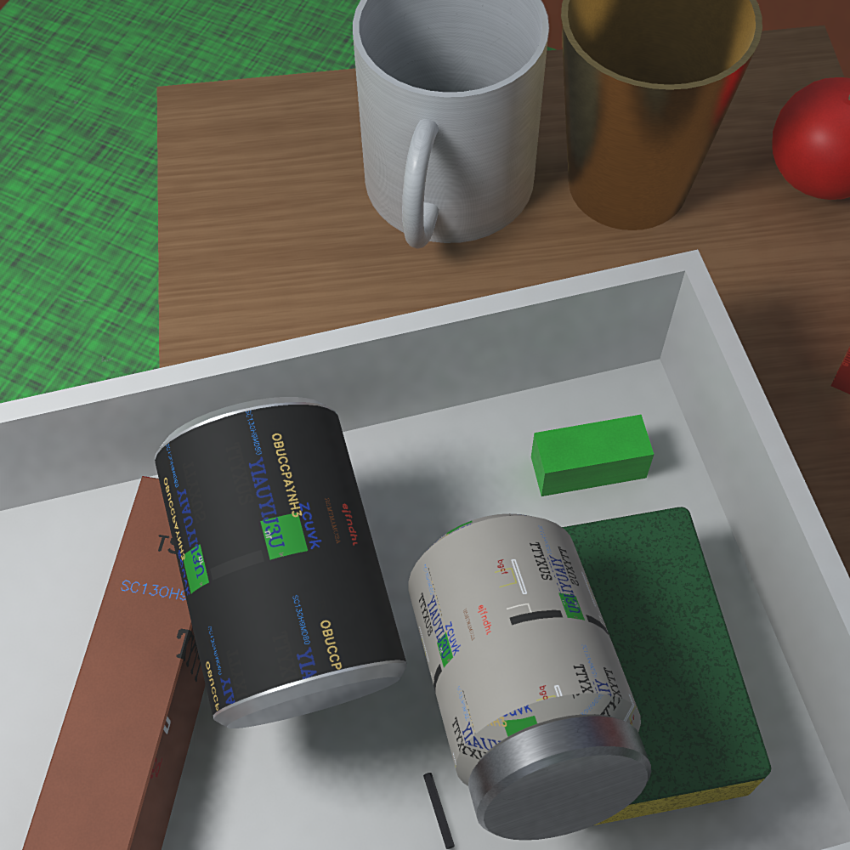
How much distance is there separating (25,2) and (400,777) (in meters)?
0.513

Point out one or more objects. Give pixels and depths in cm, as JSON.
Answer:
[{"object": "jar", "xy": [527, 678], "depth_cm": 40.5}, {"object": "mug", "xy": [450, 126], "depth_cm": 56.4}]

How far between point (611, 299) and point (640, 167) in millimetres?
87

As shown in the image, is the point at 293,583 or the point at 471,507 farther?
the point at 471,507

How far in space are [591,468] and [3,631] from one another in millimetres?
268

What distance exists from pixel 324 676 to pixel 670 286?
0.787 feet

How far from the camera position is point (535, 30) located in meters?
0.589

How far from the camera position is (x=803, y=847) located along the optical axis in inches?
19.12

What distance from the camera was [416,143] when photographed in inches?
21.77

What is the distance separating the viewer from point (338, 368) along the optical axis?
1.747ft

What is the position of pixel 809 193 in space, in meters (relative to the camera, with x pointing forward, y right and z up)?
(0.633, 0.199, 0.120)

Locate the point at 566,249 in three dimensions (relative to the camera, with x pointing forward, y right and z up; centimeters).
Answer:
(63.6, 7.4, 9.1)

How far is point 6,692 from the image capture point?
521 millimetres

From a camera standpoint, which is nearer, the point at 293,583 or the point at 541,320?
the point at 293,583

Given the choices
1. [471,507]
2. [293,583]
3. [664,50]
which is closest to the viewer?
[293,583]

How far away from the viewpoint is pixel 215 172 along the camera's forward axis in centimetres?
66.5

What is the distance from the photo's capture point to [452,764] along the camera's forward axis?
1.651ft

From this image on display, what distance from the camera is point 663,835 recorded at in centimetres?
48.8
